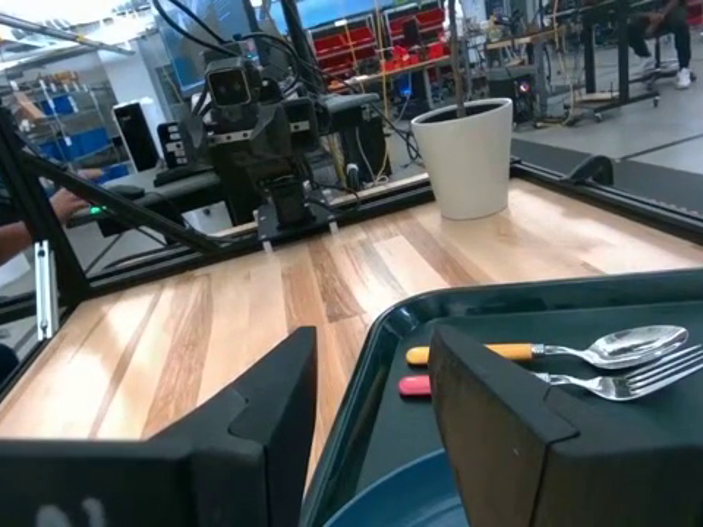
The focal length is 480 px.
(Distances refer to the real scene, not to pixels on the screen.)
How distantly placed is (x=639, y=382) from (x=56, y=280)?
0.793 meters

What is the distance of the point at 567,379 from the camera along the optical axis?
0.328m

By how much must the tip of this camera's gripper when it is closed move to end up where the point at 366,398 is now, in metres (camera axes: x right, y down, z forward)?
(0.006, 0.081, 0.242)

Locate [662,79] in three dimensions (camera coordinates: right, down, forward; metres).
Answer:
(2.815, -1.666, 4.420)

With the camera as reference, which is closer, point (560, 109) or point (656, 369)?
point (656, 369)

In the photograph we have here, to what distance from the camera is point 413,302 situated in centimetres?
44.7

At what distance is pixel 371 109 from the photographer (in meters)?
1.317

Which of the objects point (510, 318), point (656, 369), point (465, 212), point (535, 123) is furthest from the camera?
point (535, 123)

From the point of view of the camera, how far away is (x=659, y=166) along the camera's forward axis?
107.83 inches

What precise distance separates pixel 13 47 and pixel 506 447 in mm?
5297

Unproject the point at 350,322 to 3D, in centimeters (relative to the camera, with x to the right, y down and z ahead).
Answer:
(-0.1, 6.0, 48.5)

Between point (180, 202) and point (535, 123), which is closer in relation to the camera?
point (180, 202)

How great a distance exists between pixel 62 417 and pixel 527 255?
51.0 centimetres

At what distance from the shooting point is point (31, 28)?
399.4cm

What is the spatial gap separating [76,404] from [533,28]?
4.904 meters

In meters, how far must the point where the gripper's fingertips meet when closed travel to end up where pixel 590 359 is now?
0.283

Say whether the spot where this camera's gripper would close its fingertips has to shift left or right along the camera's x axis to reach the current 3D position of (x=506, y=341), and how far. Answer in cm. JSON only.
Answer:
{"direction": "right", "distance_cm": 11.9}

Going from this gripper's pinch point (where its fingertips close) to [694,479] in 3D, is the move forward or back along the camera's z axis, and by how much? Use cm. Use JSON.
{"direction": "back", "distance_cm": 7.0}

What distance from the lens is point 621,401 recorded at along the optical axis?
0.307m

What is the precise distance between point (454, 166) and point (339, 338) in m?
0.302

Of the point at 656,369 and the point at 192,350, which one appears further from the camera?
the point at 192,350

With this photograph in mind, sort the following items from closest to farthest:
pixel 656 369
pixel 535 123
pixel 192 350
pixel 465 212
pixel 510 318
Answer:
pixel 656 369, pixel 510 318, pixel 192 350, pixel 465 212, pixel 535 123

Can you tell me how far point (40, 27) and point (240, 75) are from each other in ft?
15.575

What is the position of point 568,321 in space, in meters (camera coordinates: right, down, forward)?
(0.177, 0.047, 0.395)

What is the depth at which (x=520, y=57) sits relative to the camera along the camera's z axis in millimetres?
4526

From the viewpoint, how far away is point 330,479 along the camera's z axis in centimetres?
27.9

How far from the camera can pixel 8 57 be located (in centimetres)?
398.8
